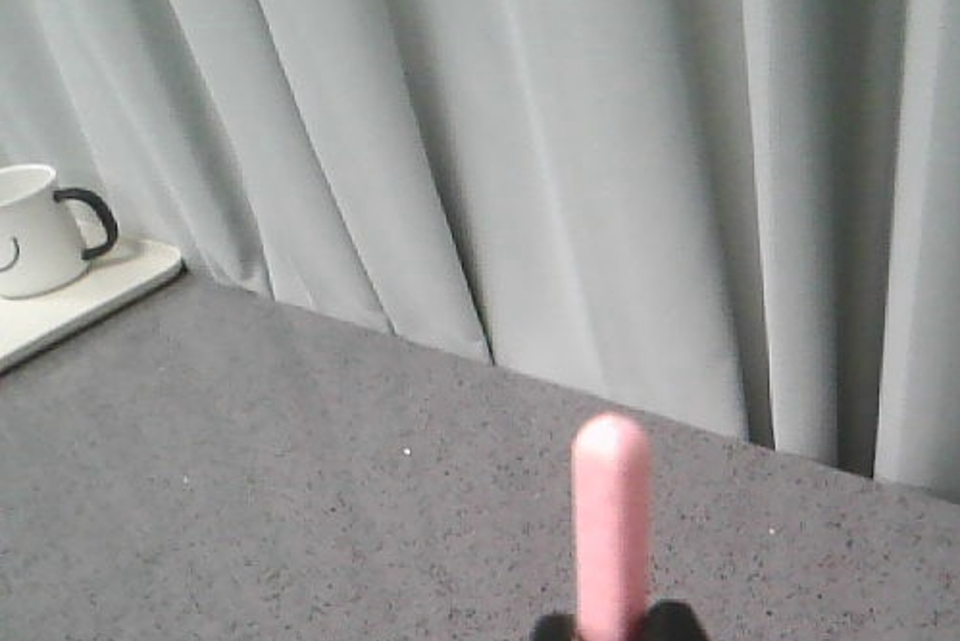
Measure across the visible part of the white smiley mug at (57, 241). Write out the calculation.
Physical size ≈ 9.4 cm
Edges: (57, 176), (57, 287)
Size in the image = 287 - 176 = 111 px
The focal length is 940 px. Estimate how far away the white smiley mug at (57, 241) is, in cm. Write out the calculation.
Distance from the camera = focal length * physical size / size in the image = 940 * 9.4 / 111 = 79.6 cm
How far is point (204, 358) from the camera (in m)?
0.715
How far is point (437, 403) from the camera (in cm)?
63.2
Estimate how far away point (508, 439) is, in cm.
59.2
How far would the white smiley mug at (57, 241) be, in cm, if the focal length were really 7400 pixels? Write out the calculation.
Distance from the camera = focal length * physical size / size in the image = 7400 * 9.4 / 111 = 626.7 cm
